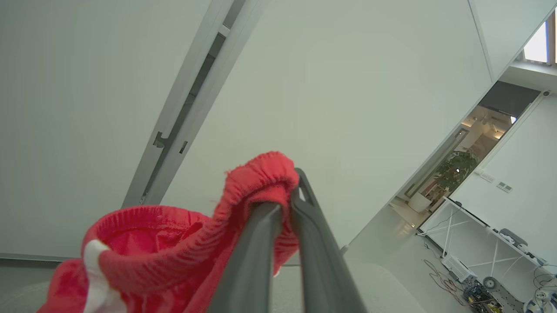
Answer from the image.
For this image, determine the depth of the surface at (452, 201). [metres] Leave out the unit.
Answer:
2.88
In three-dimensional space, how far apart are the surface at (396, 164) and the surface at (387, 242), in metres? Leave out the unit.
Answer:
1.80
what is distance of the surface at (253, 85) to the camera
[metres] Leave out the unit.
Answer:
0.50
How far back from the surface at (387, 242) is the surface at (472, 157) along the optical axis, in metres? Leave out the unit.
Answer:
1.08
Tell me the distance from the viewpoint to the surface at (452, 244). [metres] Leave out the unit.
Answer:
2.71
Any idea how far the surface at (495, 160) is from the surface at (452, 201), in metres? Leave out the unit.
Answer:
0.73
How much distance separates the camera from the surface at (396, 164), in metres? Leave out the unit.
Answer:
0.91
